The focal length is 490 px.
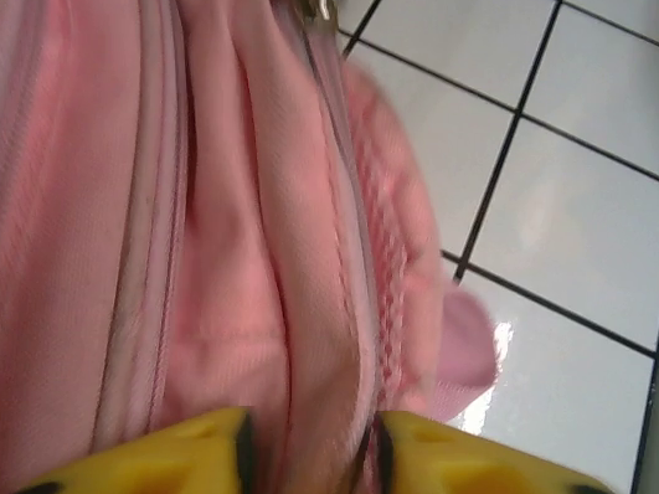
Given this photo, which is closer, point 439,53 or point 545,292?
point 545,292

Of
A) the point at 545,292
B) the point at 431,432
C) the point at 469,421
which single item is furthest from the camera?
the point at 545,292

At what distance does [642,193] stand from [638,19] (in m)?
0.132

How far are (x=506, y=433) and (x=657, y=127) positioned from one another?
203 mm

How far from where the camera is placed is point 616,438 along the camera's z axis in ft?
0.708

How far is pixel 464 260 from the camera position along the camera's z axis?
0.237 meters

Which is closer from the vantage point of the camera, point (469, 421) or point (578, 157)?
point (469, 421)

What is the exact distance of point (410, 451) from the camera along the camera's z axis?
73 millimetres

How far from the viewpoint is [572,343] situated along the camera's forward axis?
0.754ft

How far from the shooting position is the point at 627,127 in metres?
0.286

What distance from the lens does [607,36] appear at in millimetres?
313

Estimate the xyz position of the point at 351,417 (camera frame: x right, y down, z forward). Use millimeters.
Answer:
(4, 30, 87)

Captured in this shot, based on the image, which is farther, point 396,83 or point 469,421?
point 396,83

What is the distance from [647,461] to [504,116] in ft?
0.589

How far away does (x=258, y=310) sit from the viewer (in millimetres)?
100

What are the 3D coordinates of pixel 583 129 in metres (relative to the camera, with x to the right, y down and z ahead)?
(0.142, -0.065, 0.280)

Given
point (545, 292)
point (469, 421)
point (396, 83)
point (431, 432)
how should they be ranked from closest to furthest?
1. point (431, 432)
2. point (469, 421)
3. point (545, 292)
4. point (396, 83)

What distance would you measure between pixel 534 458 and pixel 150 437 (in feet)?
0.192

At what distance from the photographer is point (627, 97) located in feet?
0.968

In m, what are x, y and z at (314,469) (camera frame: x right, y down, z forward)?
(-0.003, 0.038, 0.084)

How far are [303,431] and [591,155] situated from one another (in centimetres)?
25.0

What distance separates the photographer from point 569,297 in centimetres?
23.9
